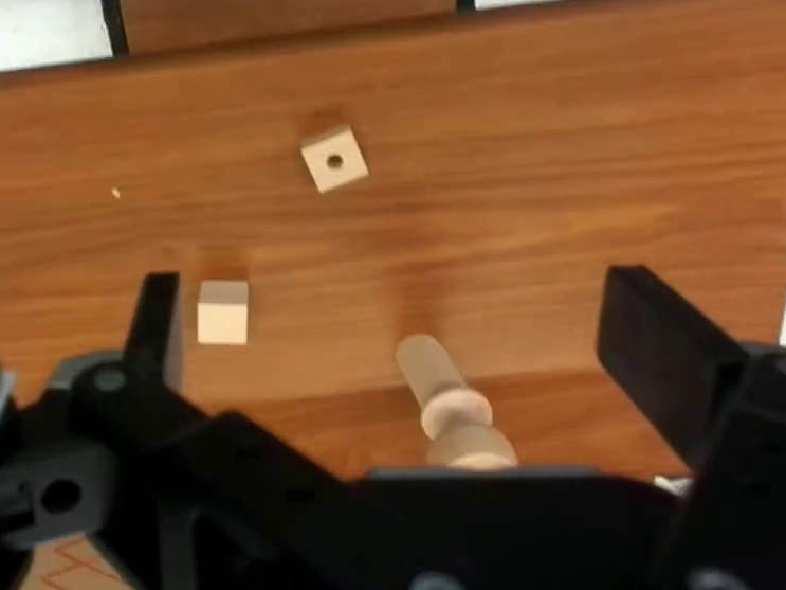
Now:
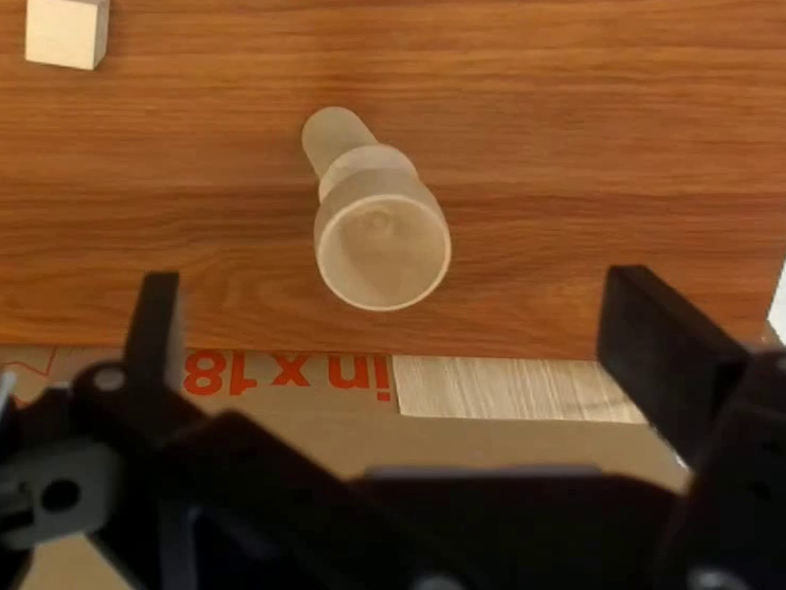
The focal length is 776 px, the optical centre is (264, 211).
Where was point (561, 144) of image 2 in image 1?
[587, 340]
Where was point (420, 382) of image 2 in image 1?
hidden
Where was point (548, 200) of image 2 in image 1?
[582, 376]
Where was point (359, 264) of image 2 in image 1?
hidden
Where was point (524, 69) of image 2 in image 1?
[553, 296]
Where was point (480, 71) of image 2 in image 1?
[521, 300]
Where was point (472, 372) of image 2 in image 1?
hidden
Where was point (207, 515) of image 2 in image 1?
on the gripper
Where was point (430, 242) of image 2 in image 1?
hidden
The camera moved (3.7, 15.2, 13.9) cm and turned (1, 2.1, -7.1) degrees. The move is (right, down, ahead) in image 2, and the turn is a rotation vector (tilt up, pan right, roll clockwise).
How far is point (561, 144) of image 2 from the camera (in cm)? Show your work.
Same point in image 1: (587, 340)
Lens distortion: small
Corrected for the turn = (587, 340) rotated by (-1, -2.1, 7.1) degrees = (536, 389)
Parallax in y = 389 - 144 = 245 px
Pixels from centre = 389 - 211 = 178 px
Depth = (focal length * move down - pixels from centre * move ahead) / parallax = (776 * 15.2 - 178 * 13.9) / 245 = (11795.2 - 2474.2) / 245 = 9321 / 245 = 38.0 cm
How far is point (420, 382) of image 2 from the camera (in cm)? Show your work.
Same point in image 1: hidden, so can't triangulate
Estimated depth: about 43.6 cm
